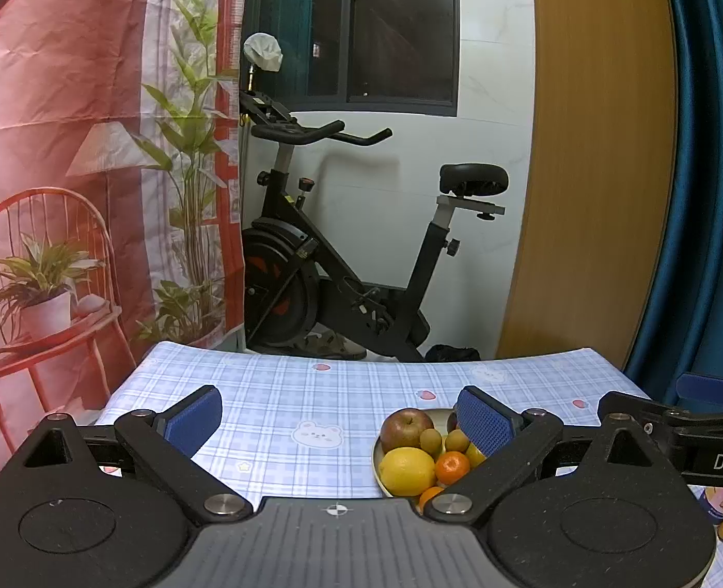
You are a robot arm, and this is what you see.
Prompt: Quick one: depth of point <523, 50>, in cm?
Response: About 104.8 cm.

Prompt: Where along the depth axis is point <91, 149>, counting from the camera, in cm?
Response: About 66.4 cm.

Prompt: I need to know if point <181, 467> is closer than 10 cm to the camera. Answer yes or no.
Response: Yes.

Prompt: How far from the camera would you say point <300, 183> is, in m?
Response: About 1.214 m.

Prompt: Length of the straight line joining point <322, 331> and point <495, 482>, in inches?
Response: About 56.8 in.

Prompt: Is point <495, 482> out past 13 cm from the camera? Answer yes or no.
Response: No.

